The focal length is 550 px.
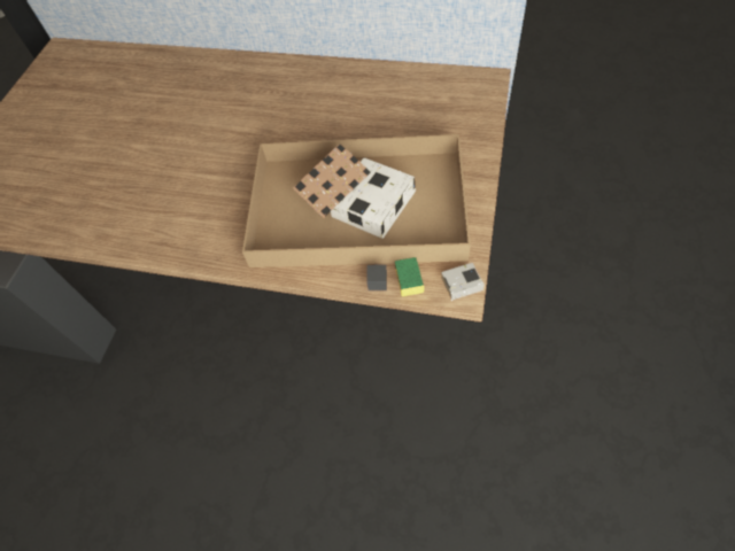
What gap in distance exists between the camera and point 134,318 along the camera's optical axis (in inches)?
91.76

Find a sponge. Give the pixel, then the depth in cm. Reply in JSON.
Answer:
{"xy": [409, 276], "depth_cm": 143.0}

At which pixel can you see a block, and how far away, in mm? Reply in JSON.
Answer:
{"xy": [377, 278], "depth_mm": 1418}

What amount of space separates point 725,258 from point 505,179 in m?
0.96

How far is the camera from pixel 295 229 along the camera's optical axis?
1.58m

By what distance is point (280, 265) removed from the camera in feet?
4.98

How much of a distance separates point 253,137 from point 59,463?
54.74 inches

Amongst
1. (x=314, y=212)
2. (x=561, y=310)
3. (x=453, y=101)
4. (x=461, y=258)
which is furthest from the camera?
(x=561, y=310)

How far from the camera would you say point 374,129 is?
5.834 feet

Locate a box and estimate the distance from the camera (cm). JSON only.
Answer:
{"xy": [462, 281], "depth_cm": 141.6}

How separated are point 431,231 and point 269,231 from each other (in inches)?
18.24

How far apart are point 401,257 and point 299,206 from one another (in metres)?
0.37

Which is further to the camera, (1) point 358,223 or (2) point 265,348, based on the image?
(2) point 265,348

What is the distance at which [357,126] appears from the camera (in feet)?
5.87

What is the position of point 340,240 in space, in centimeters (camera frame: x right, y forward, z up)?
(-7.6, 155.0, 9.8)

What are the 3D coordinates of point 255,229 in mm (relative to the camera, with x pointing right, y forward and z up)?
(-321, 1583, 134)

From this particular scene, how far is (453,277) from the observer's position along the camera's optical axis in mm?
1426

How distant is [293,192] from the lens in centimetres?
165.9

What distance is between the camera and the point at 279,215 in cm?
161.6

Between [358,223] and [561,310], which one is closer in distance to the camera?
[358,223]
